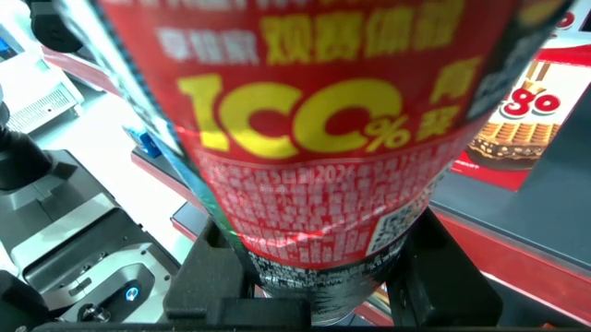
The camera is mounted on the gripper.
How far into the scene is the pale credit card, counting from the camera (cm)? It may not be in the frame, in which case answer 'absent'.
absent
Camera distance of the surface at (x=440, y=208) (cm)?
28.2 cm
